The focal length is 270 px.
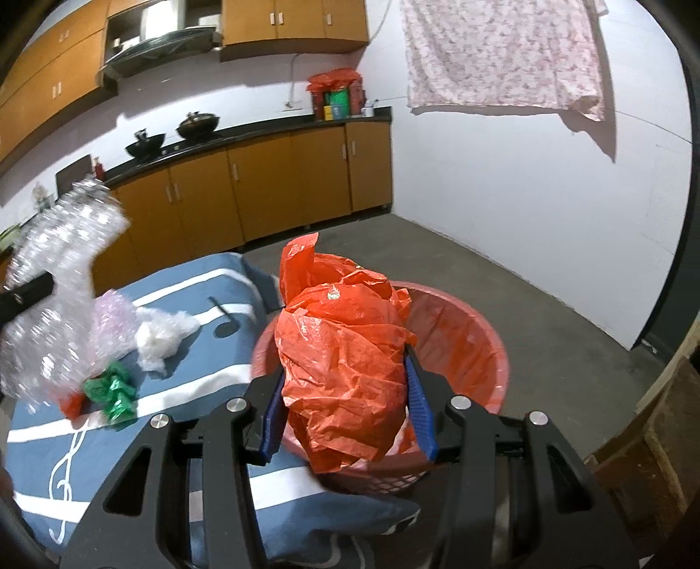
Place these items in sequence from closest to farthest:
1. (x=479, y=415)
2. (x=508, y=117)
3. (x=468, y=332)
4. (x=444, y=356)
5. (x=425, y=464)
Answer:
(x=479, y=415)
(x=425, y=464)
(x=468, y=332)
(x=444, y=356)
(x=508, y=117)

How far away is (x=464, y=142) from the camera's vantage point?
123.4 cm

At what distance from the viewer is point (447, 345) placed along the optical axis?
1.166 ft

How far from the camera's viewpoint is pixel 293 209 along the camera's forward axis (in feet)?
5.652

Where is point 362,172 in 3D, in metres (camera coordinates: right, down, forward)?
(0.091, -0.805, 1.811)

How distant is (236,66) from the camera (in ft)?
4.692

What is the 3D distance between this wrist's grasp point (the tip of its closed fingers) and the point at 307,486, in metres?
0.133

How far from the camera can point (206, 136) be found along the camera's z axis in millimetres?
1419

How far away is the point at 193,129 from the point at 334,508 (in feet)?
6.207

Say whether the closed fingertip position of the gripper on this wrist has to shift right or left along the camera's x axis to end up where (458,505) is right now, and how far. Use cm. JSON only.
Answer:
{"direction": "right", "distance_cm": 2.1}

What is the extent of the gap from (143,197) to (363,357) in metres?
1.743

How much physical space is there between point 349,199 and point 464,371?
1.728 metres

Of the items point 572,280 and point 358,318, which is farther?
point 572,280

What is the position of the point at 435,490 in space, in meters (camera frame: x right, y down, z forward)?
(0.204, 0.493, 0.486)

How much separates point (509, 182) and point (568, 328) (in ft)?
2.440

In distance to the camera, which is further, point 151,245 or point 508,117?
point 151,245

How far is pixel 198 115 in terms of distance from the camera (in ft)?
4.062

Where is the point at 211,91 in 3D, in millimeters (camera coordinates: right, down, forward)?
(-1051, -1472, 1452)

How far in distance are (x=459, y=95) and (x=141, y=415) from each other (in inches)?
65.29

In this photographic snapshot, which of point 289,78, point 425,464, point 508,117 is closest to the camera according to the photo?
point 425,464

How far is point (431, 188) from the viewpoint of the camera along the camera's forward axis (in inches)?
63.85

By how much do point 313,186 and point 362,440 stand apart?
1.793 metres

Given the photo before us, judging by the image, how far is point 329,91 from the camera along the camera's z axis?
171.9 centimetres

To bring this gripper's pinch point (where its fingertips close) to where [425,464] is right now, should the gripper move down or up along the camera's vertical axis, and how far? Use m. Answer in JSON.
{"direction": "down", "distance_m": 0.098}

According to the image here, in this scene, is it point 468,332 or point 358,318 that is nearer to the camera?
point 358,318

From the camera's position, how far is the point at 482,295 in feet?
3.725

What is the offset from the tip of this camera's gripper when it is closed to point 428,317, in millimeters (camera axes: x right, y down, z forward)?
(112, 10, 245)
